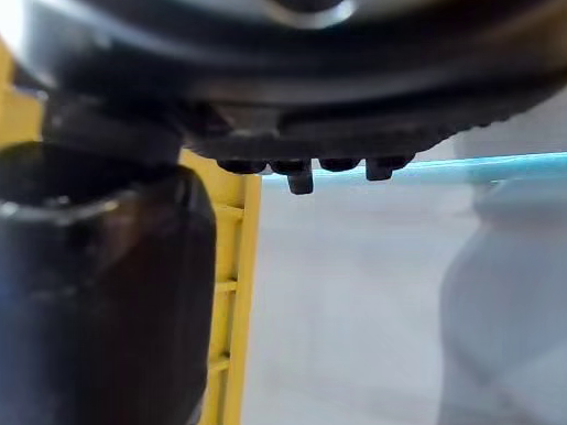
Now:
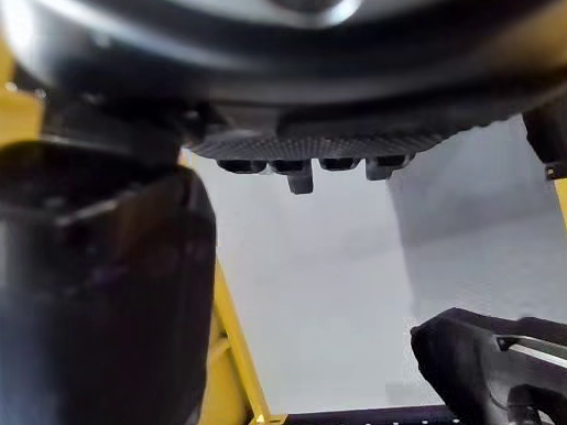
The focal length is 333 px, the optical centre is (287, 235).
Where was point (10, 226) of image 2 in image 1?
on the gripper
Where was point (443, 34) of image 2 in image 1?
on the gripper
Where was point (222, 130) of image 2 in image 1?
on the gripper
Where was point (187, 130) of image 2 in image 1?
on the gripper
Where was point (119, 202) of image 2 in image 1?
on the gripper
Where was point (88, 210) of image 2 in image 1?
on the gripper
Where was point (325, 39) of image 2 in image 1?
on the gripper
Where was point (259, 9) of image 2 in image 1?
moved
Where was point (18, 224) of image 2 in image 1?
on the gripper
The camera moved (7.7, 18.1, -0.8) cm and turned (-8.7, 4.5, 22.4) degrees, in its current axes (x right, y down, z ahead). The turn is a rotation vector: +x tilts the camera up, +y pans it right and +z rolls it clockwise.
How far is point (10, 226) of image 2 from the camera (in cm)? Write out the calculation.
Match in image 1: it moves with the camera, so can't triangulate
Depth ≈ 3.5 cm
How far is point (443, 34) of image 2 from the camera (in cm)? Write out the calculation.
Match in image 1: it moves with the camera, so can't triangulate
Depth ≈ 4.8 cm
